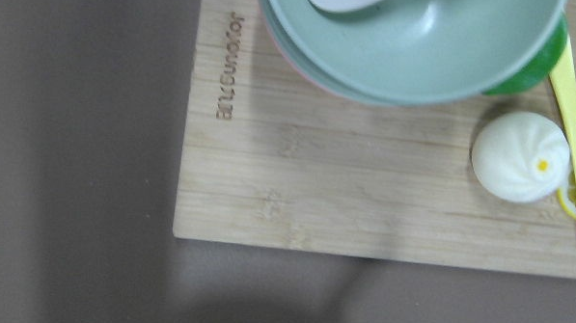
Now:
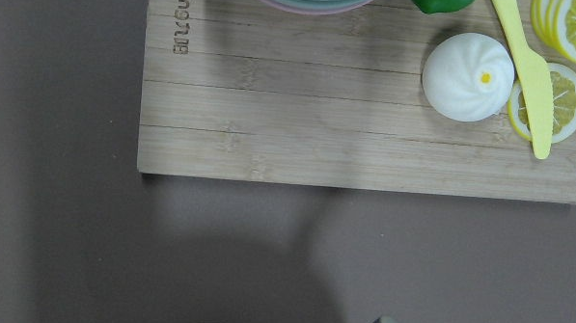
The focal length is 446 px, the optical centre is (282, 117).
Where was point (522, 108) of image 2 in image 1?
[572, 187]
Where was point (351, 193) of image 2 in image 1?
[389, 262]
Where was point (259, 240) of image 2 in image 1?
[292, 305]
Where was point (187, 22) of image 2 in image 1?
[232, 88]
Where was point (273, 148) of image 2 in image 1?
[313, 217]
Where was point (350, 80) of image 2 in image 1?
[397, 152]
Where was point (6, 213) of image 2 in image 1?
[37, 269]
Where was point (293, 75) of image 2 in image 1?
[338, 145]
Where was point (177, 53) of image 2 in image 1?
[220, 119]
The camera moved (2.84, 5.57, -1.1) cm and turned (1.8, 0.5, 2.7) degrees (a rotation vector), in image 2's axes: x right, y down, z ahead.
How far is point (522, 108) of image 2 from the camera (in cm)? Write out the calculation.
Same point in image 1: (572, 187)
Lens distortion: small
Corrected for the turn = (572, 187) rotated by (-1.8, -0.5, -2.7) degrees = (571, 187)
Shift in y = 187 − 108 = 79 px
Pixels from centre = 187 − 117 = 70 px
Depth = (focal length × move down − pixels from centre × move ahead) ÷ shift = (446 × 5.57 − 70 × (-1.1)) ÷ 79 = (2484.22 − (-77)) ÷ 79 = 2561.22 ÷ 79 = 32.4 cm
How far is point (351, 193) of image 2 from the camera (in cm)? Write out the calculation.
Same point in image 1: (389, 262)
Lens distortion: small
Corrected for the turn = (389, 262) rotated by (-1.8, -0.5, -2.7) degrees = (393, 272)
Shift in y = 272 − 193 = 79 px
Pixels from centre = 272 − 117 = 155 px
Depth = (focal length × move down − pixels from centre × move ahead) ÷ shift = (446 × 5.57 − 155 × (-1.1)) ÷ 79 = (2484.22 − (-170.5)) ÷ 79 = 2654.72 ÷ 79 = 33.6 cm
